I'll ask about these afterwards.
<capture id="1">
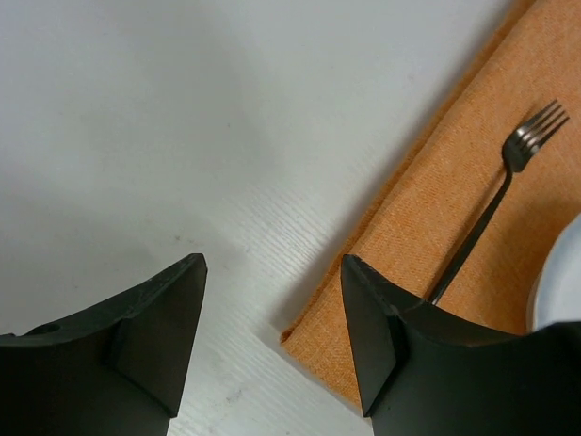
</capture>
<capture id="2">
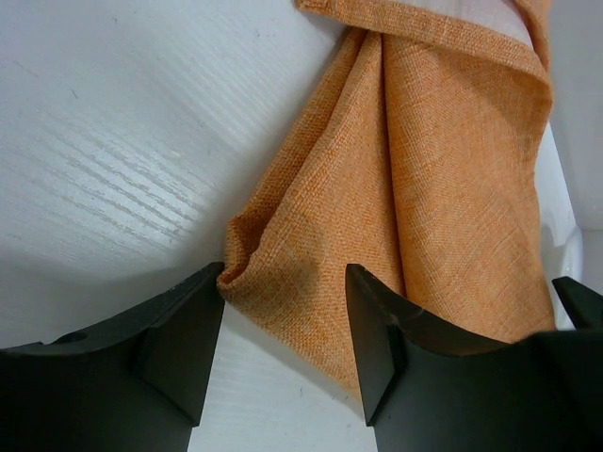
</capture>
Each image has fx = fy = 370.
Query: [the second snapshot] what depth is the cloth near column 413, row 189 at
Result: Approx. 18.4 cm
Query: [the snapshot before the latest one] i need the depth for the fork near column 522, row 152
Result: Approx. 26.8 cm
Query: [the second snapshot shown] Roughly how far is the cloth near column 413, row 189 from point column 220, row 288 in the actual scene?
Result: Approx. 10.8 cm
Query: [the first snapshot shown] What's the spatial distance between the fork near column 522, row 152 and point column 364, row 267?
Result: Approx. 21.4 cm
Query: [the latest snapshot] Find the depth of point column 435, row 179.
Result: Approx. 19.0 cm
